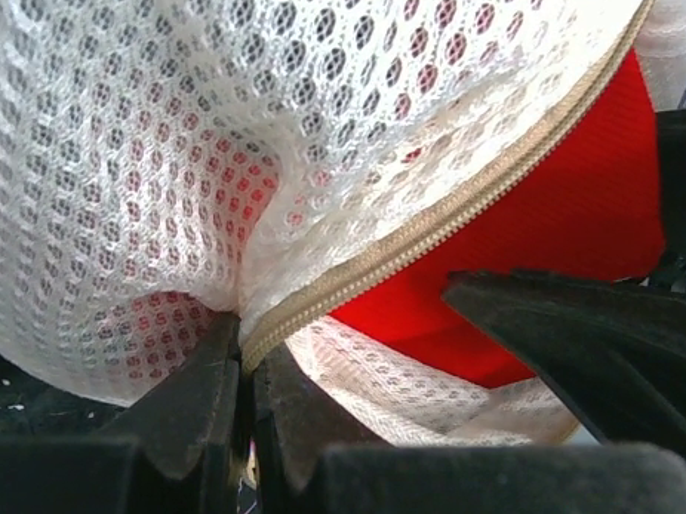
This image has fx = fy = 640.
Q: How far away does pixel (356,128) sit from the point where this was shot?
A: 92mm
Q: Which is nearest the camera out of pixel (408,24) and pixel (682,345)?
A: pixel (408,24)
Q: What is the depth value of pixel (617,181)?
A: 148mm
